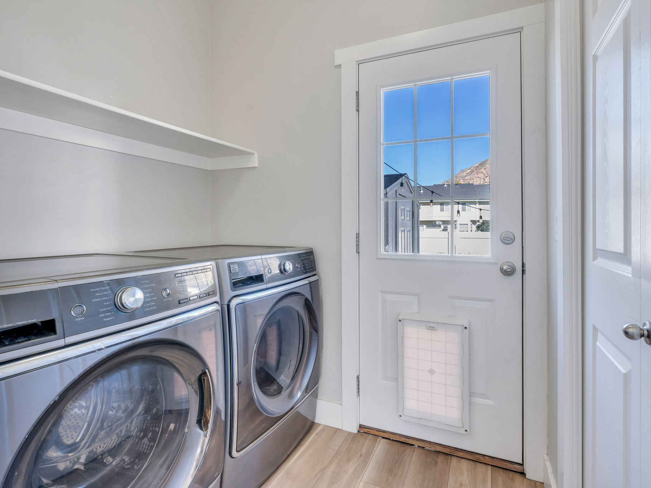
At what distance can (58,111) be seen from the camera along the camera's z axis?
1.29 m

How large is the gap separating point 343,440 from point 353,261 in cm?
90

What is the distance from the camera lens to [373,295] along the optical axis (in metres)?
1.71

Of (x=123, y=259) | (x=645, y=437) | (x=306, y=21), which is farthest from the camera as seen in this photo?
(x=306, y=21)

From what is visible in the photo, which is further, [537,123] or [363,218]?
[363,218]

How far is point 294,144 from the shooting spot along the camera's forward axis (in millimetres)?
1875

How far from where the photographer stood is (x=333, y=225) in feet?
5.86

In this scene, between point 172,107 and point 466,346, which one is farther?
point 172,107

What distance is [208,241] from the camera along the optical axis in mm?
2152

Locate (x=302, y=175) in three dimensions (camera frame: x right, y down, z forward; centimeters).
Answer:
(-13, -38, 186)

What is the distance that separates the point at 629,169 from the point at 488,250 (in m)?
0.80

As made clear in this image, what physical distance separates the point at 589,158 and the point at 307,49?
4.93ft

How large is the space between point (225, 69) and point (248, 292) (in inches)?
61.9

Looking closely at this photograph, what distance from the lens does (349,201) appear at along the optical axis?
172cm

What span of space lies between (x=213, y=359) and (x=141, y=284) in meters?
0.34

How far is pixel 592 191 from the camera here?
94 cm

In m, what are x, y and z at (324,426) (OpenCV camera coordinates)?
(0.00, 0.98, 1.79)

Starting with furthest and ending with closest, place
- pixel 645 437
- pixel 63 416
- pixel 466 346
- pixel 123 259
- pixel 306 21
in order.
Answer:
pixel 306 21
pixel 466 346
pixel 123 259
pixel 63 416
pixel 645 437

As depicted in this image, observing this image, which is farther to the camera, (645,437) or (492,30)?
(492,30)

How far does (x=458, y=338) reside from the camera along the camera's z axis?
4.92ft

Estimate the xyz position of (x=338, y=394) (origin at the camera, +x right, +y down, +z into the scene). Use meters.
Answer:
(0.07, 0.81, 1.79)

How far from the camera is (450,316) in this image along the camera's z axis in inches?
60.8

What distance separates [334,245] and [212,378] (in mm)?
917
